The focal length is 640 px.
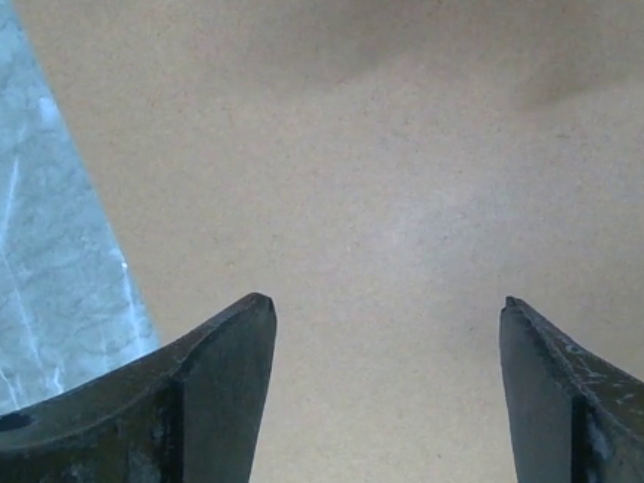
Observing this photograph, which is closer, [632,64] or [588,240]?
[632,64]

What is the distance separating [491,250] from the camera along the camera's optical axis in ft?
0.70

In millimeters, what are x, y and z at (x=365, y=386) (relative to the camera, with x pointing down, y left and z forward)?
(59, -18, 260)

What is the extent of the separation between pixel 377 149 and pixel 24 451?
15.7 cm

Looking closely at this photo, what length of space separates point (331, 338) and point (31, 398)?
0.16m

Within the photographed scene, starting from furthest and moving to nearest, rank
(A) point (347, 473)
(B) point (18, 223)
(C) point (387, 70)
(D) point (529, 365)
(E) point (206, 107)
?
(A) point (347, 473) → (B) point (18, 223) → (E) point (206, 107) → (C) point (387, 70) → (D) point (529, 365)

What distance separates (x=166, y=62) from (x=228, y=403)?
13.3 centimetres

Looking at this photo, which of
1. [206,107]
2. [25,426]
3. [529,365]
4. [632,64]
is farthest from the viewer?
[206,107]

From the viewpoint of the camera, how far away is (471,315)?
229 mm

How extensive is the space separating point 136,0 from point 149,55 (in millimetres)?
17

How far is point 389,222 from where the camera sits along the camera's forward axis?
21.9 cm

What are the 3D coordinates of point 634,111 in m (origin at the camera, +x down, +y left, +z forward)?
(-0.039, -0.093, 0.178)

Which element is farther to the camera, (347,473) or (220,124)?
(347,473)

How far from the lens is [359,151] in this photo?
208mm

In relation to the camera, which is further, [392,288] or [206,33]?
[392,288]

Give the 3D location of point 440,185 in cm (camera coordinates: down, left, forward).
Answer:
(-1.8, -3.9, 20.7)

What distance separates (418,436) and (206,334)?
0.574ft

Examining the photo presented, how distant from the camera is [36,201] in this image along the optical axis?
25.7 centimetres

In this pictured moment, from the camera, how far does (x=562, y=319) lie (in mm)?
220

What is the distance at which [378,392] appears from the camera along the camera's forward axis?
25.9 centimetres

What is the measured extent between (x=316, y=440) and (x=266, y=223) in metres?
0.11

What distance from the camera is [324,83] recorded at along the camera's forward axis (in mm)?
200

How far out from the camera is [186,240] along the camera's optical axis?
24.5cm
